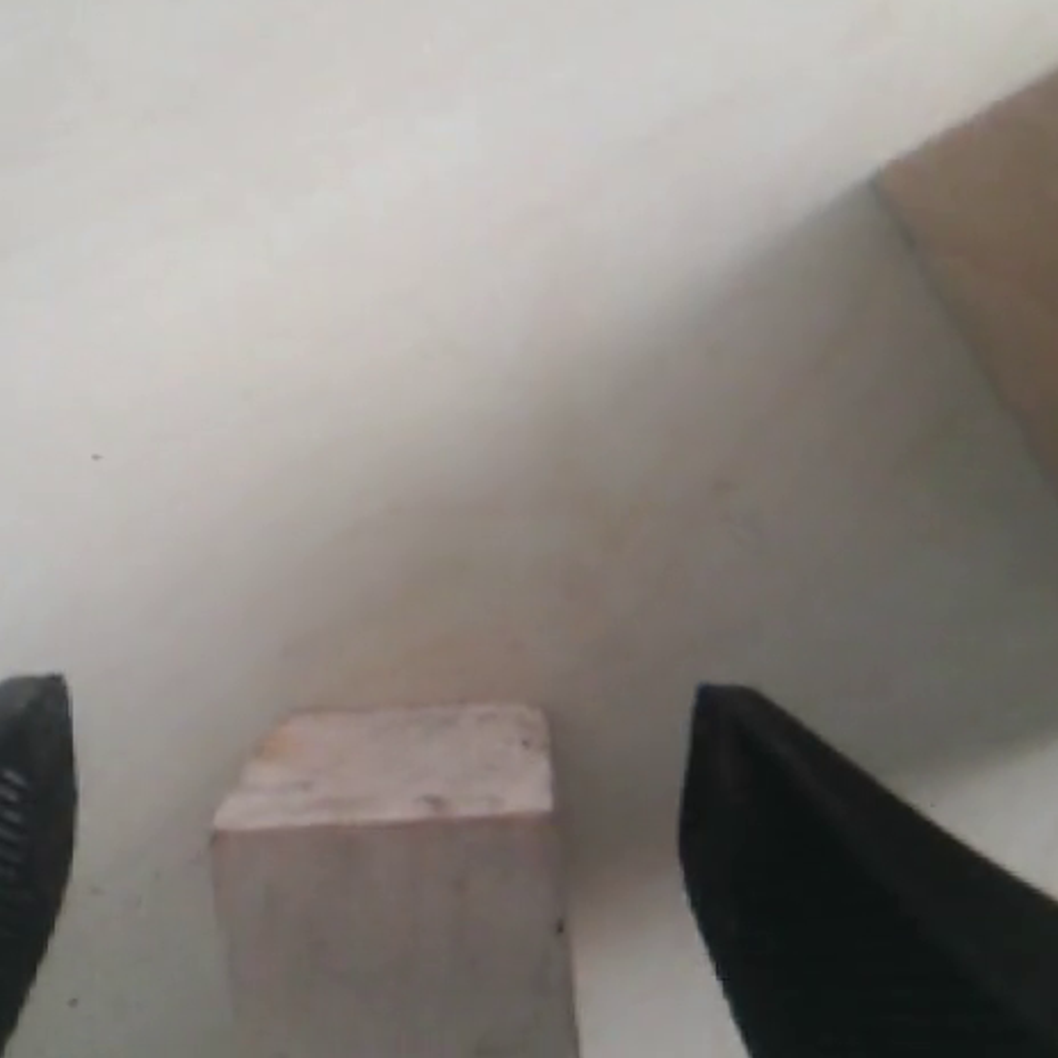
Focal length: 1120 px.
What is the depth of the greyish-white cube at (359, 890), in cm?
12.3
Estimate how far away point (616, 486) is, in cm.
15.5
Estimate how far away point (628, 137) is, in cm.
15.1
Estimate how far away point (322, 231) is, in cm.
15.7
